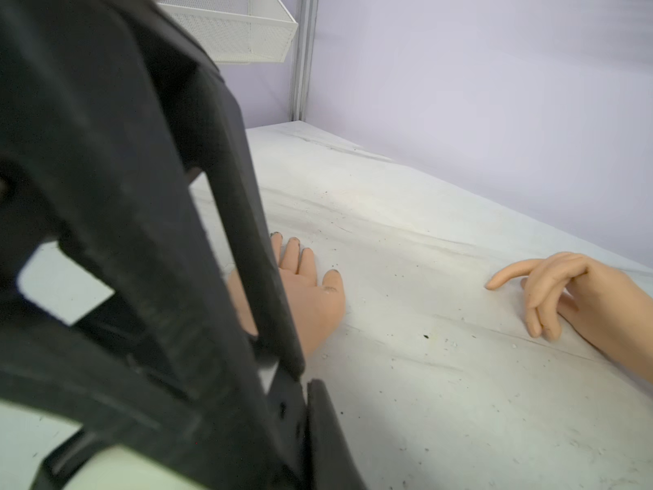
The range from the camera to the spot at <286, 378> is 0.07 metres.
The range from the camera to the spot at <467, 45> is 0.46 metres.
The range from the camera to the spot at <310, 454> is 0.07 metres.
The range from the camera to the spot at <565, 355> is 0.25 metres.
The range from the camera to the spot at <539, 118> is 0.43 metres.
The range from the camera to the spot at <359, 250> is 0.32 metres.
